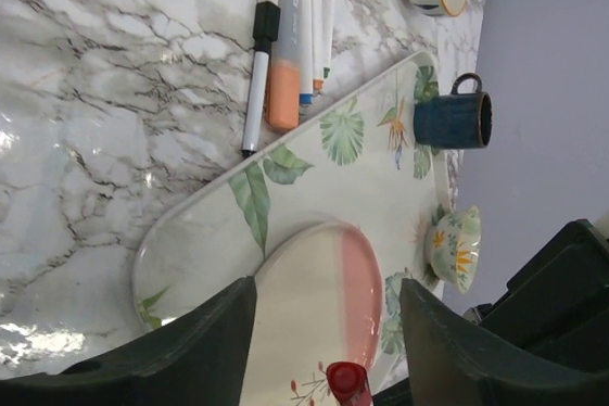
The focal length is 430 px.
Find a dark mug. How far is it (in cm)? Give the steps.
Position in the image: (455, 121)
Edges: (415, 111), (492, 111)
Size in the image = 492 - 415 = 77 px
True size ≈ 9.4 cm
Depth = focal length · true size / size in the image = 430 · 9.4 / 77 = 52.5 cm
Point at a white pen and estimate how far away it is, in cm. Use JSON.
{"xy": [267, 20], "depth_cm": 28.2}
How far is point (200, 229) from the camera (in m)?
0.26
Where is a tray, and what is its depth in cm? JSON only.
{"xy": [354, 166], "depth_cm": 40.3}
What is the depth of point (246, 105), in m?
0.29
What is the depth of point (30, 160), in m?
0.18
